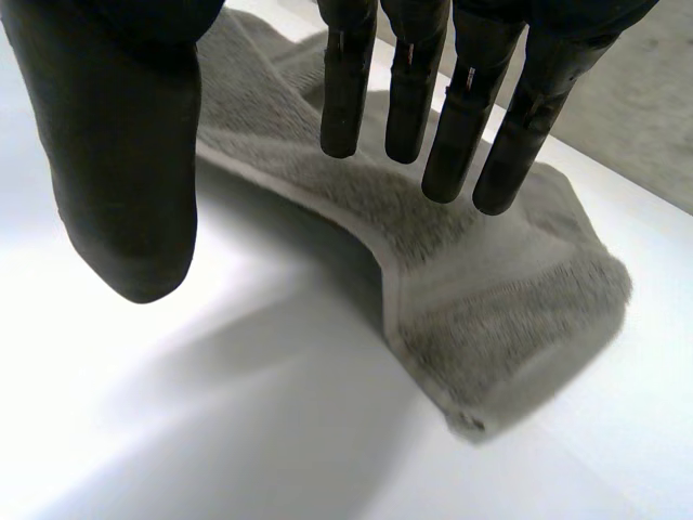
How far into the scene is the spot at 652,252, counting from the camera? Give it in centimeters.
39.5 centimeters.
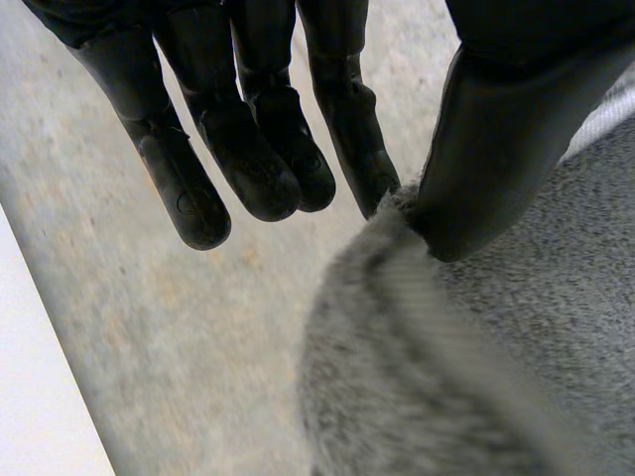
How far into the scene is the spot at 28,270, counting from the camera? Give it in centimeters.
59.1 centimeters.
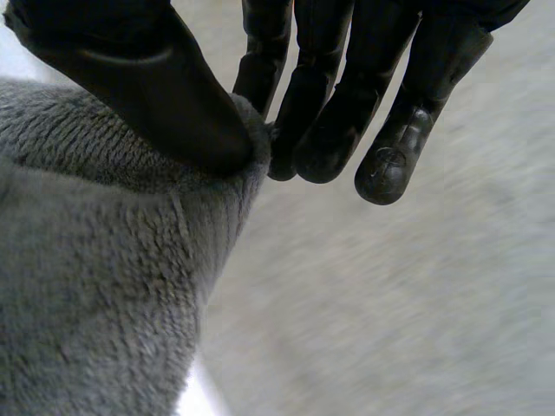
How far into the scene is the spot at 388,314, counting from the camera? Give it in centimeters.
52.6 centimeters.
